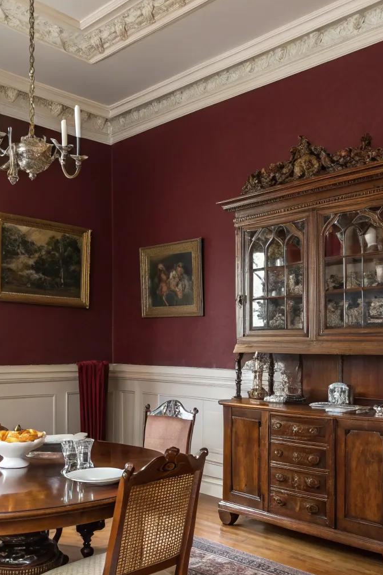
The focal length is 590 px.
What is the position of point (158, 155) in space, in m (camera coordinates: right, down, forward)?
(-0.32, -1.28, 6.02)

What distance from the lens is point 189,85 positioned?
5.64 metres

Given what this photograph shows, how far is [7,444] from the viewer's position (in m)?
2.63

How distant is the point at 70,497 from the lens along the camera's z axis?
7.13ft

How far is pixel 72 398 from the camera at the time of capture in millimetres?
5869

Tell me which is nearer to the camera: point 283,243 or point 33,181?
point 283,243

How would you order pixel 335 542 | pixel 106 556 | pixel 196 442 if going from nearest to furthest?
1. pixel 106 556
2. pixel 335 542
3. pixel 196 442

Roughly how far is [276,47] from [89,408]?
3.58 m

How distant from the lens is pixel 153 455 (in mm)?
2966

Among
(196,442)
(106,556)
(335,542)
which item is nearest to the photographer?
(106,556)

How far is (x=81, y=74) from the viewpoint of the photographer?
5531 mm

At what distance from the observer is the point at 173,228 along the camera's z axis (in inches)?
228

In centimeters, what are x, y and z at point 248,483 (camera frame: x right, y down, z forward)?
(41, 142, 418)

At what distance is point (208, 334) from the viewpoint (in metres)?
5.36

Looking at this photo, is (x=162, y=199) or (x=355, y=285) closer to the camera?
(x=355, y=285)

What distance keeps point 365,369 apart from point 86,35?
3431 millimetres

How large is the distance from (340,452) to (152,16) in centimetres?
342

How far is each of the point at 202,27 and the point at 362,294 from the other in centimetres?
242

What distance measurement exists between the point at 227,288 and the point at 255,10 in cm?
213

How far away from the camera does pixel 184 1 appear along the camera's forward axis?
14.5 ft

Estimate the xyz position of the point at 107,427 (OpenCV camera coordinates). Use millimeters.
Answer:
(-902, 1503, 6311)

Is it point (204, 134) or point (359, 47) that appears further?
point (204, 134)

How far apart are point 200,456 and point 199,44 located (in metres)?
3.86
